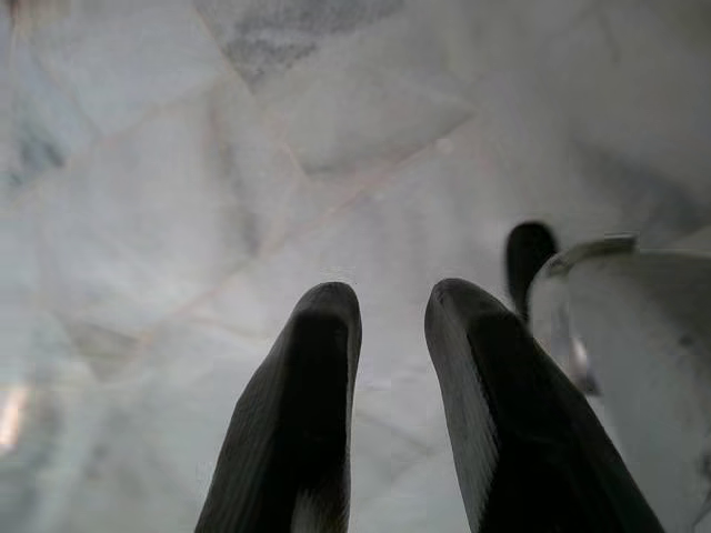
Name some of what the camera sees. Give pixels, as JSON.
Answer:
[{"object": "pale floor", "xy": [167, 167]}]

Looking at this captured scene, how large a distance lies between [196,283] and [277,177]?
0.660 ft

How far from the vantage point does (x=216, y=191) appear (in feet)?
2.170

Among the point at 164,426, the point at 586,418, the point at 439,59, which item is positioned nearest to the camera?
the point at 586,418

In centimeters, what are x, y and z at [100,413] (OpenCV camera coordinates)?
(-45.3, 25.7, 77.9)

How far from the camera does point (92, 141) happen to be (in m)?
0.683

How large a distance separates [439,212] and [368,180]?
0.109 m

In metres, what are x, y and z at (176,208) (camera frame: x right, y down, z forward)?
(-0.276, -0.087, 0.671)

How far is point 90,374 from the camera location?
2.492 feet

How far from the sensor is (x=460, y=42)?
0.605 metres

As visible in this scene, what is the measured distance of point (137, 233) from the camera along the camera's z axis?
0.683 m

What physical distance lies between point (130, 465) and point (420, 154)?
729mm

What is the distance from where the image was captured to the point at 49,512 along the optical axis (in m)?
0.834

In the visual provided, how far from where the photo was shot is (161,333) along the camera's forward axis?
69.6cm

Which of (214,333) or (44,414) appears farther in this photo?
(44,414)

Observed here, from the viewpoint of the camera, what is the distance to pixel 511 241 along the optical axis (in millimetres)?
605

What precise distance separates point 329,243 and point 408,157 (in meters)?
0.163

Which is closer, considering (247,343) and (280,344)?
(280,344)
